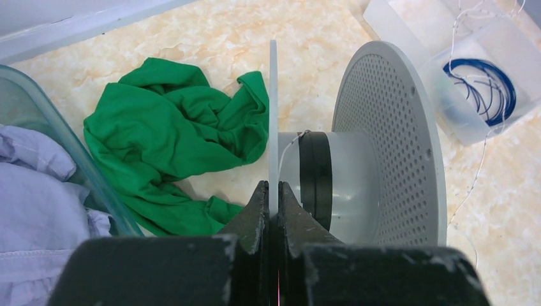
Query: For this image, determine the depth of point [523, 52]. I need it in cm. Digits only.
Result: 45.4
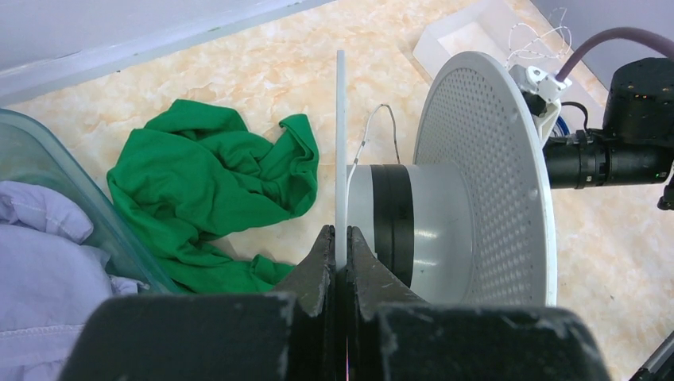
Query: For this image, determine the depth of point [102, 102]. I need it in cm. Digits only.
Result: 43.8
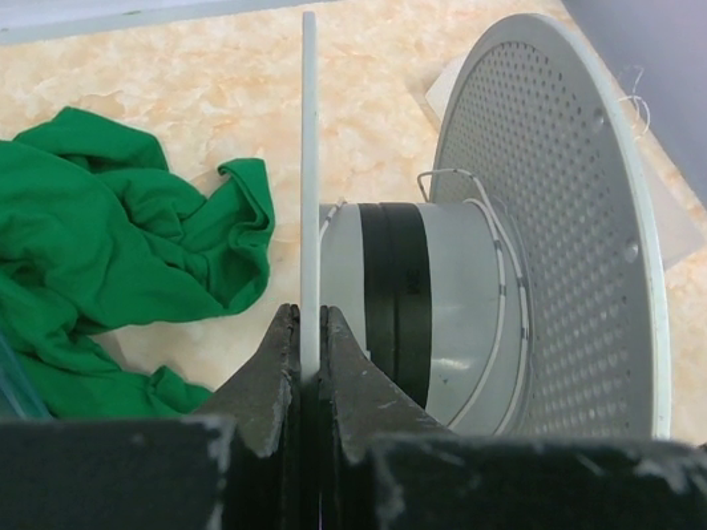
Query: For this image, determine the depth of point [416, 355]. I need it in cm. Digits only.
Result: 15.9
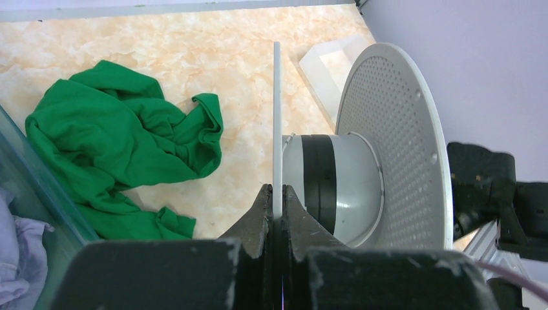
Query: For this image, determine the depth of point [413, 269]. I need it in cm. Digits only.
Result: 3.2
